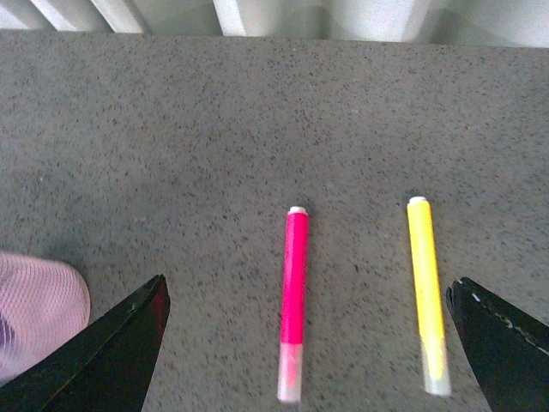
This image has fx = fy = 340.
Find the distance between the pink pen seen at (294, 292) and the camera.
0.235 metres
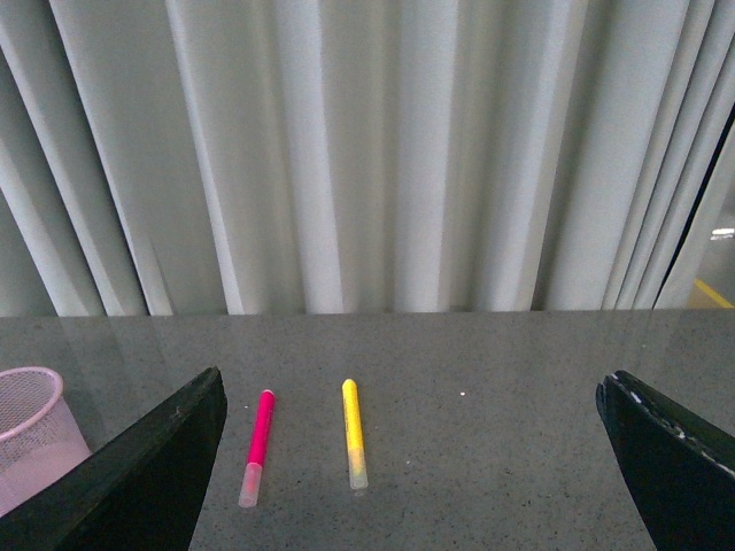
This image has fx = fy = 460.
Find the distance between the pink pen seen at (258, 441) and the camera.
0.442 metres
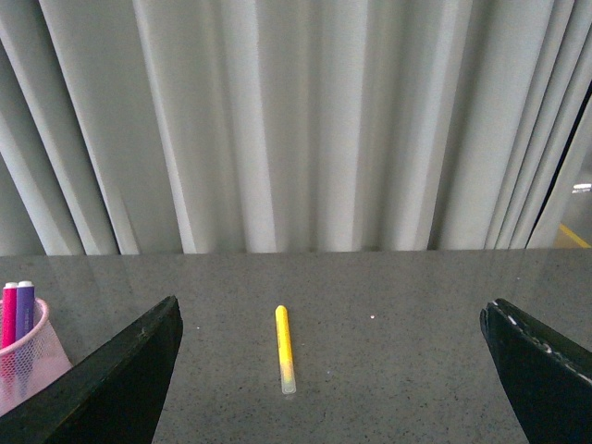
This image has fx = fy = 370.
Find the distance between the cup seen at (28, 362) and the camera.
0.360 metres
